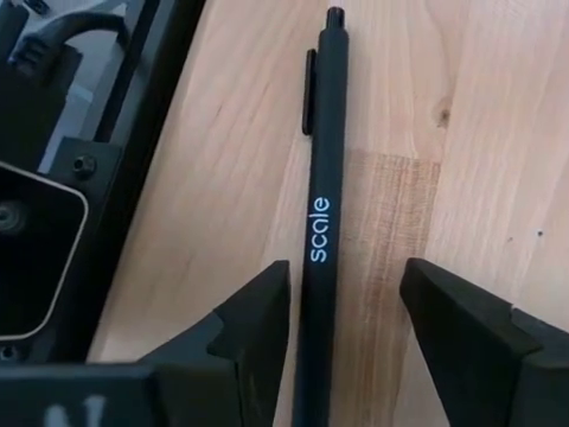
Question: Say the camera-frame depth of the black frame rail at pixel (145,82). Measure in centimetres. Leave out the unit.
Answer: 12.0

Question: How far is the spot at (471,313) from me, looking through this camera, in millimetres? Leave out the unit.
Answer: 71

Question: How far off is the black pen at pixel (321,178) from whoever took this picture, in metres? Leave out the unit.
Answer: 0.100

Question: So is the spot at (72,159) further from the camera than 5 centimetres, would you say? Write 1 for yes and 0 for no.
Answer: 1

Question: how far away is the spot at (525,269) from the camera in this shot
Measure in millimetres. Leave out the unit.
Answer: 89

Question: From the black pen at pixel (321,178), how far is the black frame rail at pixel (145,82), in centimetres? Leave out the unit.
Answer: 6.3

